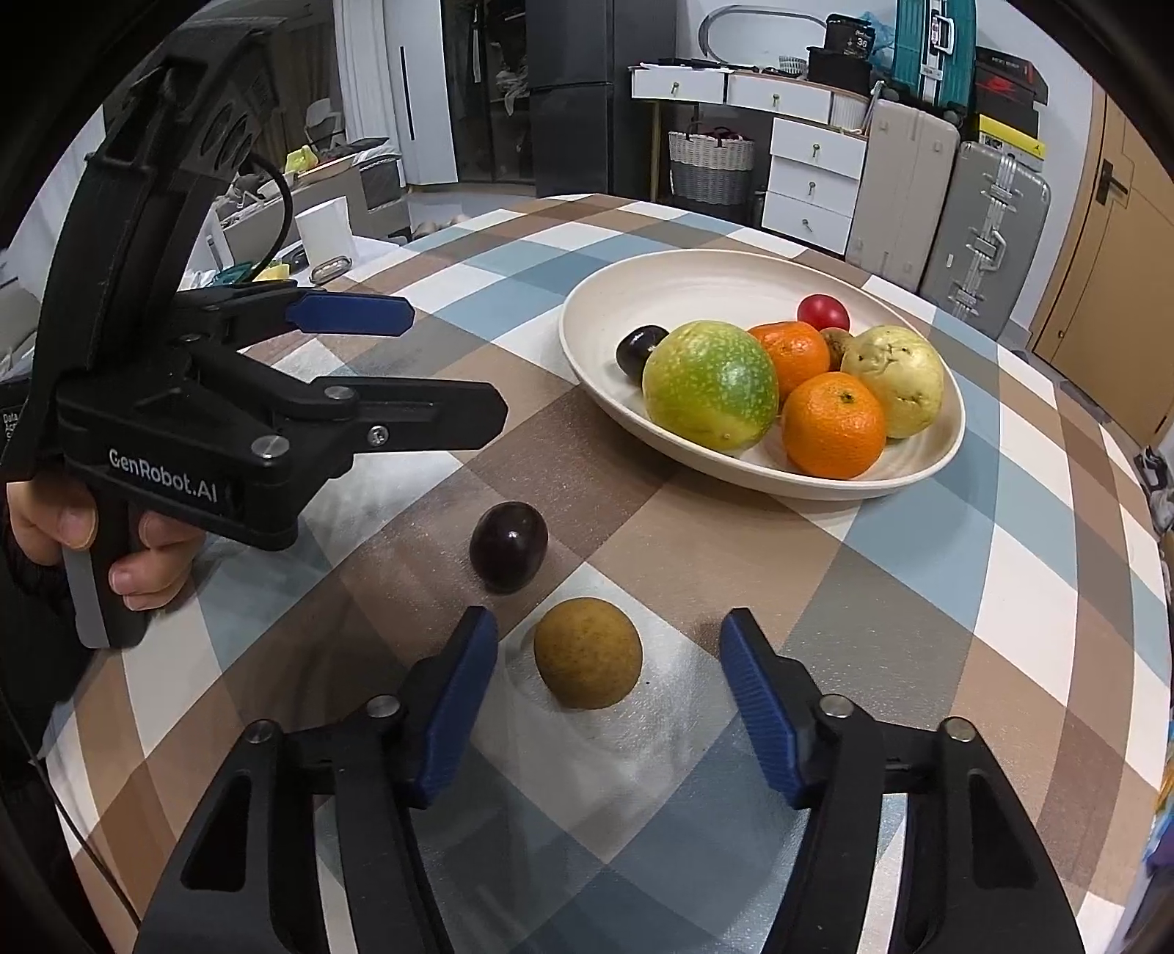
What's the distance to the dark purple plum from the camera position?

4.8 inches

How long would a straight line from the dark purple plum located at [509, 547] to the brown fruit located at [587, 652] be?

1.5 inches

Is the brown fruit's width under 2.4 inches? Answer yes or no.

Yes

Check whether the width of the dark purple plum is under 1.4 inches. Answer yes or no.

Yes

